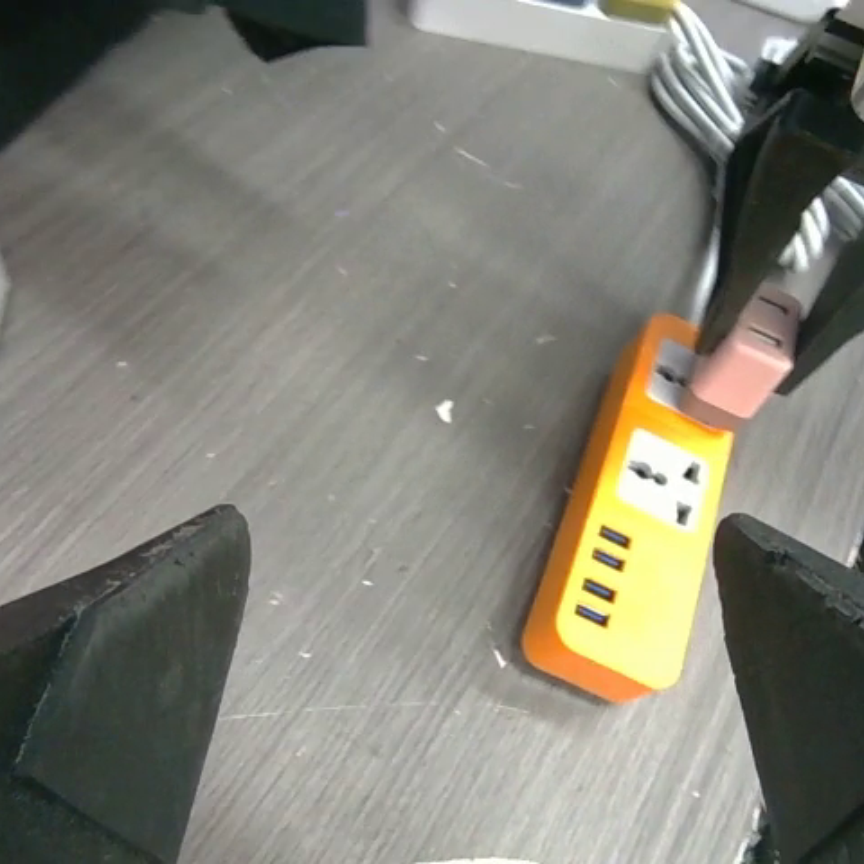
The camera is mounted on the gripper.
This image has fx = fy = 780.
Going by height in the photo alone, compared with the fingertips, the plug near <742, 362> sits higher.
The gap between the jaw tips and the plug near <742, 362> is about 0.166 m.
